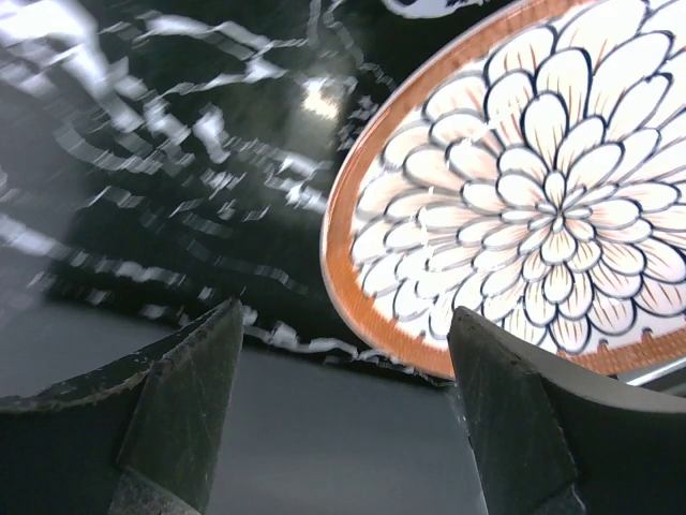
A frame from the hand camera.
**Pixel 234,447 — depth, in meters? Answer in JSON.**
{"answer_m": 0.229}

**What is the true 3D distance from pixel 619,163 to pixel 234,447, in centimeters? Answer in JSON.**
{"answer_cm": 23.0}

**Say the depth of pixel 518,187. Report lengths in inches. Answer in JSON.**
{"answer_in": 7.0}

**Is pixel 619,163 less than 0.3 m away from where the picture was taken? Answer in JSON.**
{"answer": true}

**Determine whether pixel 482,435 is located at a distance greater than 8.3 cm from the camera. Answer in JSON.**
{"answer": true}

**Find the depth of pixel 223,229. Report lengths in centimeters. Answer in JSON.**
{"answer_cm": 21.5}

